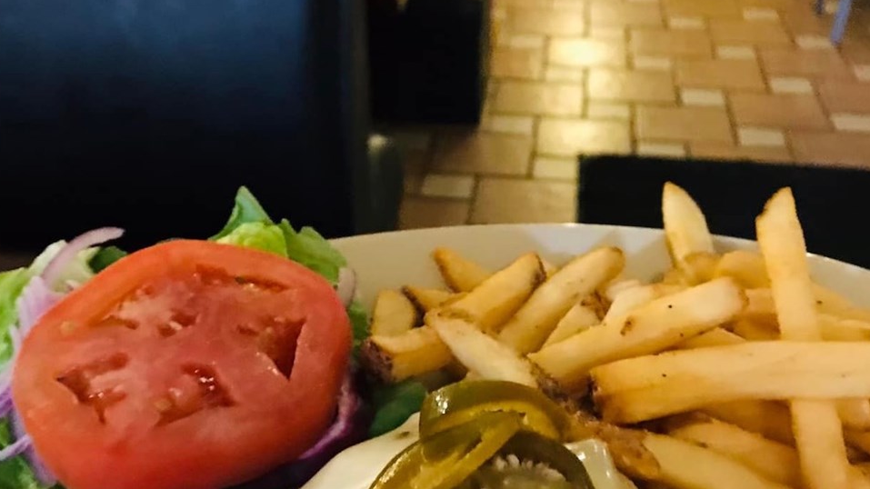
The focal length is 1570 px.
**Question:** the depth at the french fry at pixel (805, 328) in m?
**Answer:** 0.405

**Question:** i need the depth for the tomato slice at pixel (183, 371)
Report lengths in m.
**Answer:** 0.398

**Question:** Find the distance between pixel (199, 411) and the camera. Report lengths in m.
**Answer:** 0.393

**Question:** the depth at pixel (112, 312) in m?
**Answer:** 0.415

**Question:** How much distance separates the camera from pixel (412, 349) in m?
**Answer:** 0.429

**Question:** please estimate depth for pixel (84, 408)
Report lengths in m.
**Answer:** 0.392

